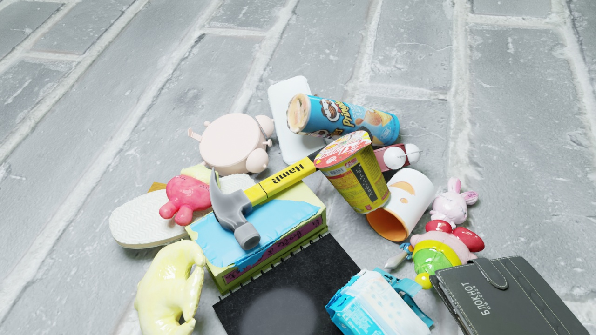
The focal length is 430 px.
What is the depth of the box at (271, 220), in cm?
74.4
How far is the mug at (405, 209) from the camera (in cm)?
74.5
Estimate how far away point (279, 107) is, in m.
0.861
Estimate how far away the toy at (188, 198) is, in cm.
75.8
